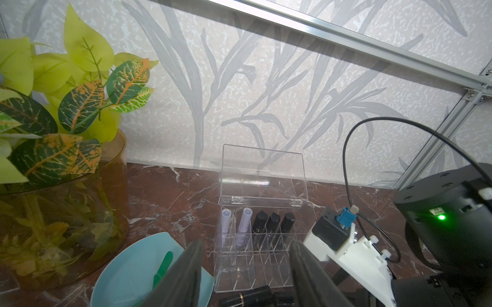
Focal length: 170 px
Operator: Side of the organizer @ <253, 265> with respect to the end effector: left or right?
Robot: right
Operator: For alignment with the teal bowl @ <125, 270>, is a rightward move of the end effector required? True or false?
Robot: false
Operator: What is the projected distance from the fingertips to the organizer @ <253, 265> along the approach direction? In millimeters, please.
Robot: about 127 mm
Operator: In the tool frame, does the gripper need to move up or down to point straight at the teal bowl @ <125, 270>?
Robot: down
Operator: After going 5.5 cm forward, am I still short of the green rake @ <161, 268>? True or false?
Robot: true
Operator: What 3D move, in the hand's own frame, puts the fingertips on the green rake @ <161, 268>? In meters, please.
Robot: left 0.130 m; down 0.183 m; forward 0.100 m
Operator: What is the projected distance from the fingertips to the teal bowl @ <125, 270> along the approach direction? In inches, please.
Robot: about 3.7 in
